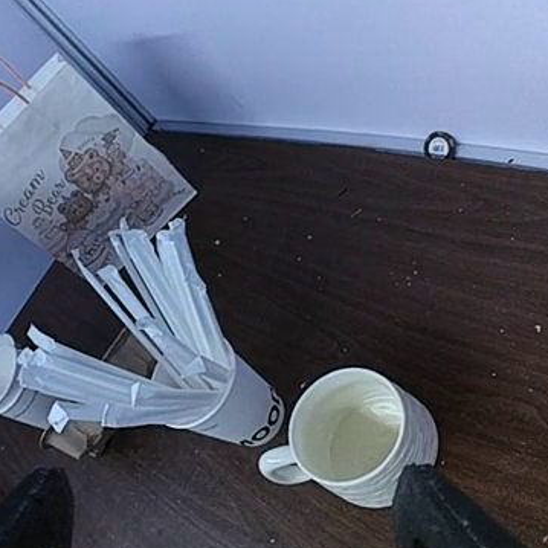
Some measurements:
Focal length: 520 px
1. Which way to the cup at (357, 426) from the tool tip, left or right?
Right
2. How far in front of the end effector tip, along its axis, is the cup at (357, 426), in centimeters?
Approx. 24.6 centimetres
